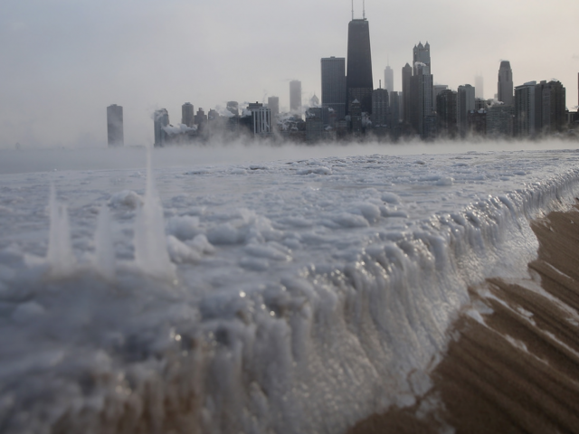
[INFO] camera range to the ice formation @ (59, 240): 1.25 m
[INFO] camera depth of the spot at pixel (390, 307): 1.34 m
[INFO] sensor-to-icicle @ (152, 233) distance: 1.29 m
[INFO] straight-line distance the icicle @ (152, 233) to the spot at pixel (384, 287): 0.48 m
[INFO] the spot at pixel (355, 363) camera range: 1.19 m
